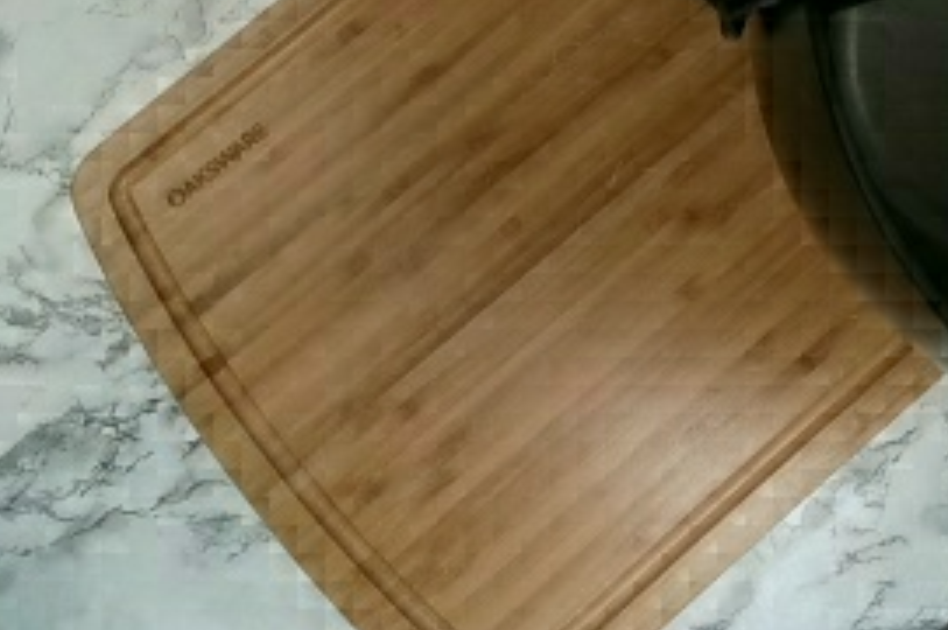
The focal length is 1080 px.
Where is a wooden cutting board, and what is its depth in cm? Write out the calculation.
Location: (505, 306)
Edges: (281, 1), (729, 561)
Apparent size = √((729 - 281)² + (561 - 1)²) = 717 px
Real size ≈ 29.6 cm
Depth = focal length · real size / apparent size = 1080 · 29.6 / 717 = 44.6 cm
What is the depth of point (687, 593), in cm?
41.5
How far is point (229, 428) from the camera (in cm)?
43.9
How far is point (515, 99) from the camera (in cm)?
44.9
